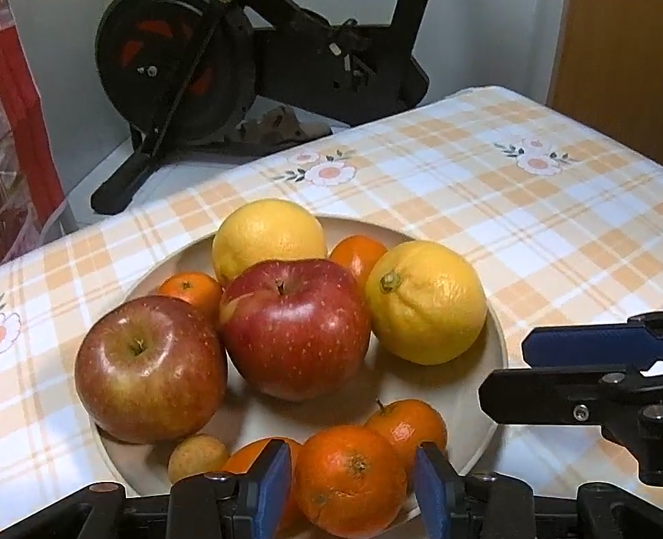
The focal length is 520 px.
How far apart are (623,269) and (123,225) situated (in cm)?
35.2

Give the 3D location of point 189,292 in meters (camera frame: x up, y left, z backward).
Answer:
(-0.011, 0.071, -0.253)

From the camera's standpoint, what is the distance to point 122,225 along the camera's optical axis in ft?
1.197

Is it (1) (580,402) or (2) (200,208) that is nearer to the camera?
(1) (580,402)

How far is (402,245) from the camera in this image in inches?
8.97

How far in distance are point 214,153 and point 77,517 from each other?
4.625 ft

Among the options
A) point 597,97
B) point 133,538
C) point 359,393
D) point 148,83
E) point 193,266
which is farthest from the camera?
point 148,83

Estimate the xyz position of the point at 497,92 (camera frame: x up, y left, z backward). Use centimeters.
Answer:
(19.9, -18.0, -53.1)

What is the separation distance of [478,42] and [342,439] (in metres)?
1.310

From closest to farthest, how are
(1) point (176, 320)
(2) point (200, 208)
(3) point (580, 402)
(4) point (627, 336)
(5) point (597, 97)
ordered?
1. (3) point (580, 402)
2. (4) point (627, 336)
3. (1) point (176, 320)
4. (2) point (200, 208)
5. (5) point (597, 97)

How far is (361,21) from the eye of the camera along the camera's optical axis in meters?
1.274

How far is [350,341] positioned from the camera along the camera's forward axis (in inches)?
8.16

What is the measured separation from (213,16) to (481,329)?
1074 millimetres

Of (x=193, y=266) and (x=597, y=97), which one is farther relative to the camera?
(x=597, y=97)

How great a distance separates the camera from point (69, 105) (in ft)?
4.123

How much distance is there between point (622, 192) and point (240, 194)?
0.304 m

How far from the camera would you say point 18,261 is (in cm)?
34.9

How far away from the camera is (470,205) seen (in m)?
0.359

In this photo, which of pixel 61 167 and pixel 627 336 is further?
pixel 61 167

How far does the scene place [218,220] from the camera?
1.177ft

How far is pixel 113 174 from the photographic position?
4.265 feet

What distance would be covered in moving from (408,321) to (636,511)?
14.0 centimetres

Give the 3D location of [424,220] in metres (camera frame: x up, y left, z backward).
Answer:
(0.034, -0.062, -0.346)
